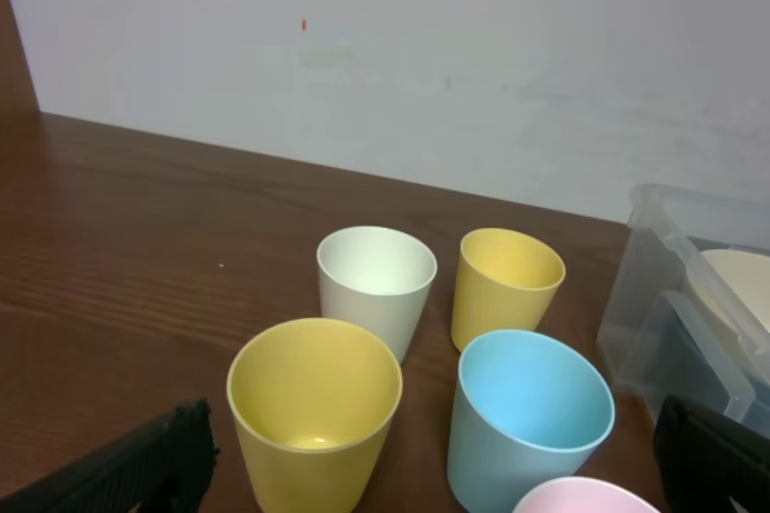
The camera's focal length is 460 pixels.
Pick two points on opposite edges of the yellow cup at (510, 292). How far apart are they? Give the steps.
True size ≈ 6.4 cm
Edge pixels: (457, 286), (552, 298)
Size in pixels = √((552 − 457)² + (298 − 286)²) = 96 px
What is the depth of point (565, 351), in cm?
25.4
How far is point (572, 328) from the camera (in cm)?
40.6
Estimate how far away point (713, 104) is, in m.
0.510
